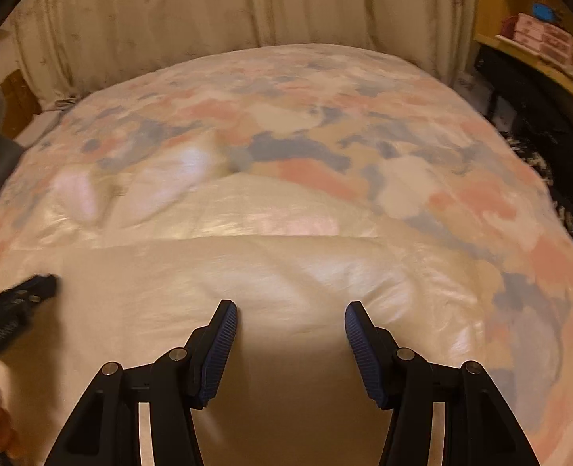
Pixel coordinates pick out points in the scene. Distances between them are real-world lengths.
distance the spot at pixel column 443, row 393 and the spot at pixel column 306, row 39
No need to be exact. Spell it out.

one thousand three hundred fifty-nine millimetres

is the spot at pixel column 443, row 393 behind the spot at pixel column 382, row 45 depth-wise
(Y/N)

N

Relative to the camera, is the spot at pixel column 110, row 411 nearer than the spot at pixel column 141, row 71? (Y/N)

Y

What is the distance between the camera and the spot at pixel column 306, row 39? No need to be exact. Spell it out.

nine hundred thirty-eight millimetres

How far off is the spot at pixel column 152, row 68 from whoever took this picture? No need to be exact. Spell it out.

nine hundred seventy-four millimetres

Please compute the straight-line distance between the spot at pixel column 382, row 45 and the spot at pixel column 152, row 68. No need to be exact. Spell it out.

one thousand two hundred twenty millimetres

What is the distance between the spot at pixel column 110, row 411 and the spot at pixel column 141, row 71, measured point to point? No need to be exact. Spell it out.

one thousand five hundred fifty-six millimetres

